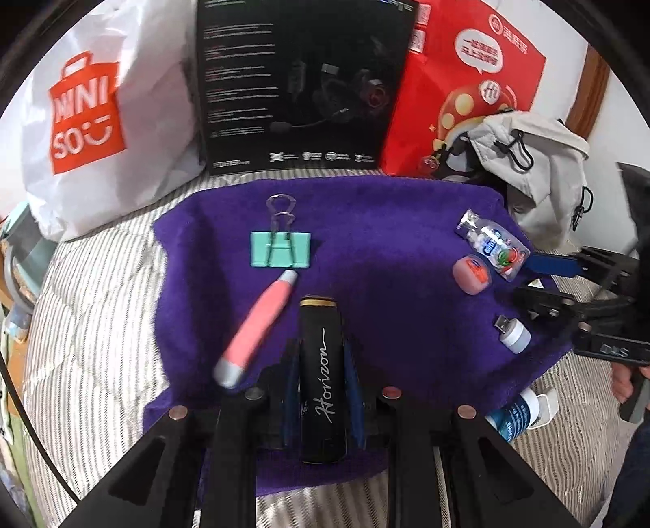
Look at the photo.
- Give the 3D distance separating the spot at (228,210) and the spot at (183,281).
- 3.0 inches.
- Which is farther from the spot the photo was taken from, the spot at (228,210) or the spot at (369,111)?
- The spot at (369,111).
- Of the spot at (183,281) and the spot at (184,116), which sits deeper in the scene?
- The spot at (184,116).
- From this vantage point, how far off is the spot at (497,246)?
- 7.7 inches.
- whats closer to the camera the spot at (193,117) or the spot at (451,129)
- The spot at (193,117).
